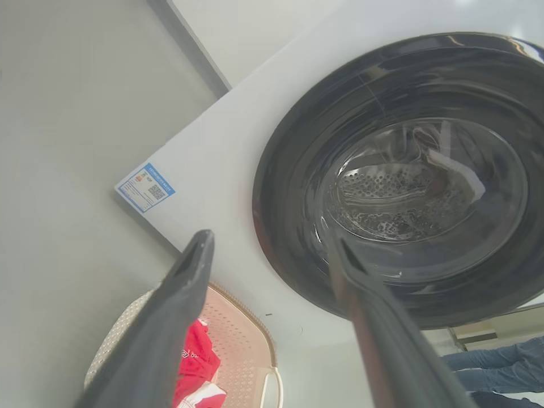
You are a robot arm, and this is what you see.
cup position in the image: No cup in this image.
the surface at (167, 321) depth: 69 mm.
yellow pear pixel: Not visible.
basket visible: Yes.
